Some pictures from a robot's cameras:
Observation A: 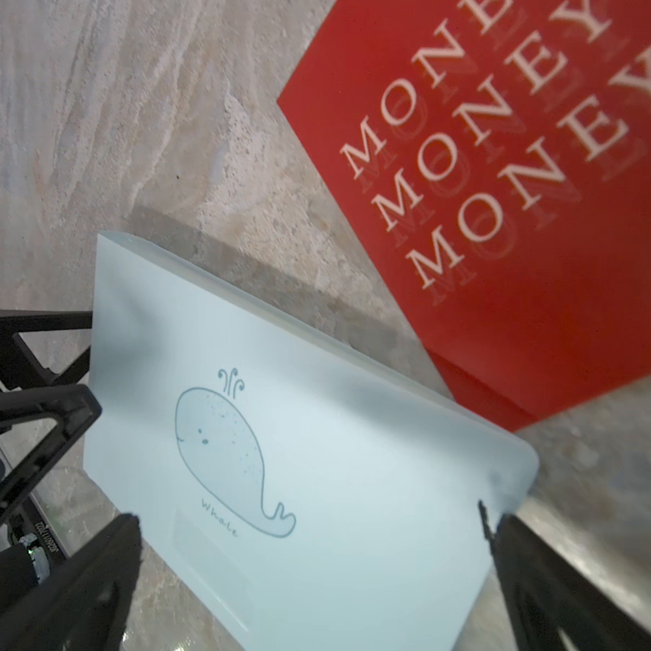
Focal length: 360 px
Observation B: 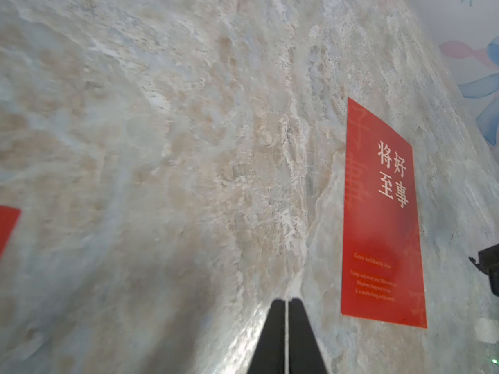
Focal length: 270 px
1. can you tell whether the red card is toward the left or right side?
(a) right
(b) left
a
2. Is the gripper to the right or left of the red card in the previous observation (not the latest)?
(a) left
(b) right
a
